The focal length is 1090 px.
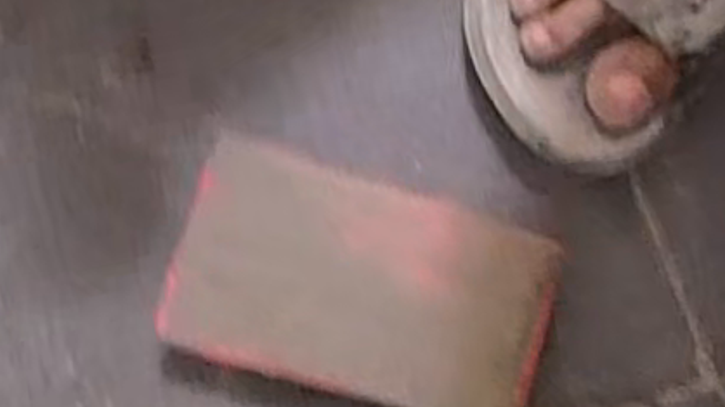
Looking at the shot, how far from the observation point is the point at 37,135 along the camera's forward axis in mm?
484

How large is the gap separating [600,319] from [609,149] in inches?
2.94

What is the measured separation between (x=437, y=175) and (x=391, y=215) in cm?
4.0

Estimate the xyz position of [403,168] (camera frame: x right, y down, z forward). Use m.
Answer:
(0.018, -0.015, 0.486)

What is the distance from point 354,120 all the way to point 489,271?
0.095m

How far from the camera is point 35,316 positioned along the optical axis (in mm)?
473

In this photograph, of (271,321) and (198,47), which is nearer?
(271,321)

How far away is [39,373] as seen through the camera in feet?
1.540

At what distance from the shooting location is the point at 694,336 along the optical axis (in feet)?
1.563

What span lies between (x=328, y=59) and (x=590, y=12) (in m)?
0.117

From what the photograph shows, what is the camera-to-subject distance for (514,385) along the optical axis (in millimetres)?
443

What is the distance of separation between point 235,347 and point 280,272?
0.117 feet

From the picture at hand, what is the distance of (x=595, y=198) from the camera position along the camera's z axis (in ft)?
1.597

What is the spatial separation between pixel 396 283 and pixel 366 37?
0.118 m

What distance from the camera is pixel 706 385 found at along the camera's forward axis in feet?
1.550

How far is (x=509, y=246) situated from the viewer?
0.454 metres

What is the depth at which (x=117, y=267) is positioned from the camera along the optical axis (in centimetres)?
47.6

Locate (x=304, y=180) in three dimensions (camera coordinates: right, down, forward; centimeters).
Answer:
(-2.5, -1.0, 45.9)

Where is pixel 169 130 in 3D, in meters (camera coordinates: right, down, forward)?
(-0.087, -0.033, 0.486)
